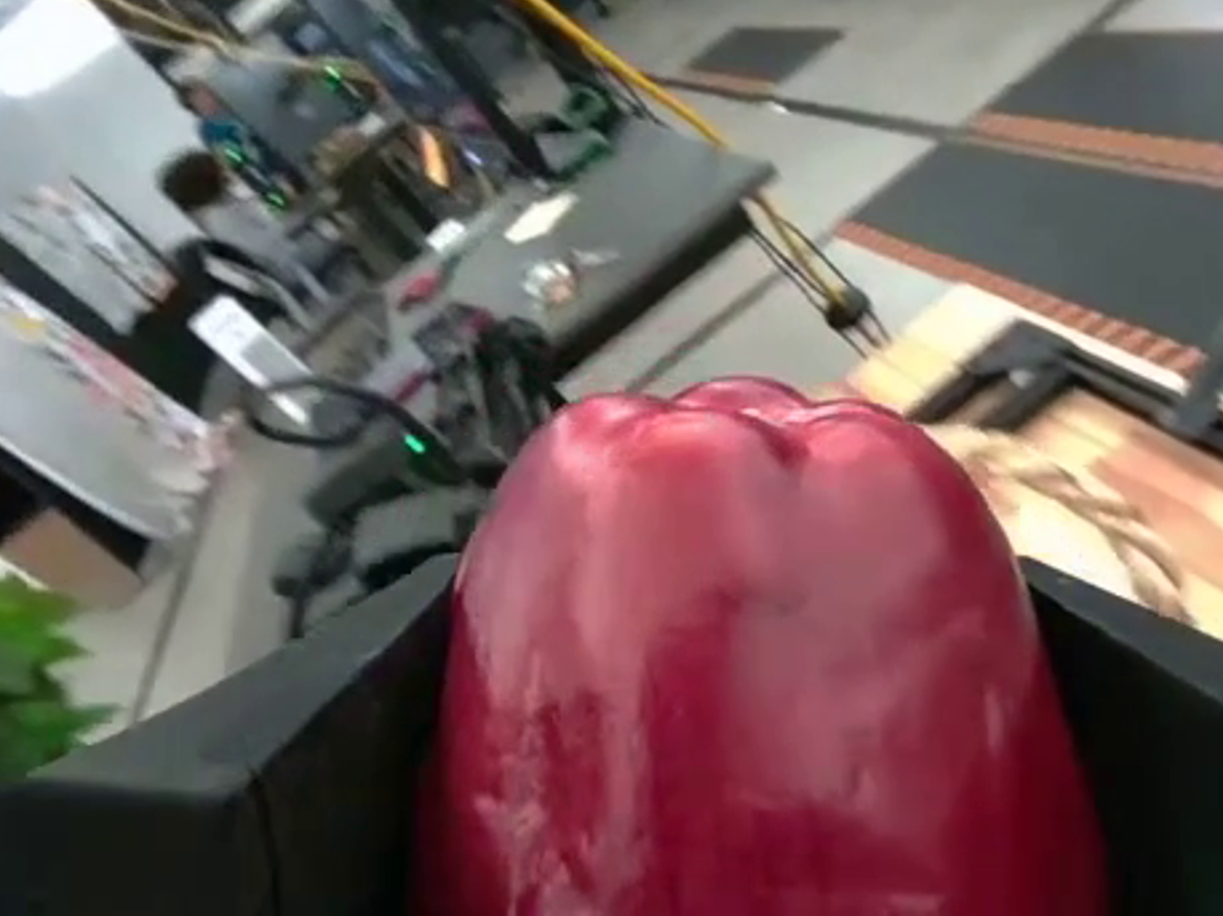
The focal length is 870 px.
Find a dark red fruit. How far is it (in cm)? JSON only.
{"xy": [735, 652], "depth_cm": 7.1}
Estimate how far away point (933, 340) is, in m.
0.736
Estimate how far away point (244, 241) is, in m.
3.891
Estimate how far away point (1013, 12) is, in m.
3.316
